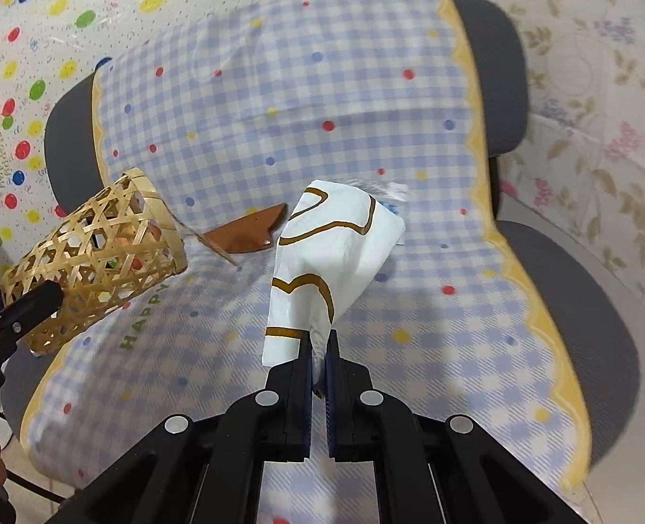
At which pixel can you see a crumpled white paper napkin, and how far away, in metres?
[332,249], 0.132 metres

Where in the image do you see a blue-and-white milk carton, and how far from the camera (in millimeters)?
(391, 195), 314 millimeters

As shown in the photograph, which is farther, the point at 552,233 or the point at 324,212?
the point at 552,233

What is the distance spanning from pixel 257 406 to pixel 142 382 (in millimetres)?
215

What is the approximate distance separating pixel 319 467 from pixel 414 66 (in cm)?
42.7

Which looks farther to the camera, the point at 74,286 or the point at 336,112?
the point at 336,112

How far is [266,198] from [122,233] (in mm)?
246

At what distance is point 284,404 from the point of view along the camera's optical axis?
0.076 m

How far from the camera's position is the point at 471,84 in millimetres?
295

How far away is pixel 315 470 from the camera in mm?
154

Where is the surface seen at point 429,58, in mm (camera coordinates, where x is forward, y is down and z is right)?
(291, -264, 139)

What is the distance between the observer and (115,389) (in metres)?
0.211

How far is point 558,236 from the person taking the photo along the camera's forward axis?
40.4 centimetres

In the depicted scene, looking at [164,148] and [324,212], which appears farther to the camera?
[164,148]

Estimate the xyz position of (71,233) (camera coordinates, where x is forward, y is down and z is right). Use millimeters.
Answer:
(138, -20, -165)

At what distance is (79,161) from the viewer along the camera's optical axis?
1.156ft

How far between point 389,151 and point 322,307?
0.985 feet

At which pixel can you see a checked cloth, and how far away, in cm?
(314, 88), 31.8 cm

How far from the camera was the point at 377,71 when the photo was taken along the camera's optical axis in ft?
1.006

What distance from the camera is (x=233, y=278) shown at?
0.333 m
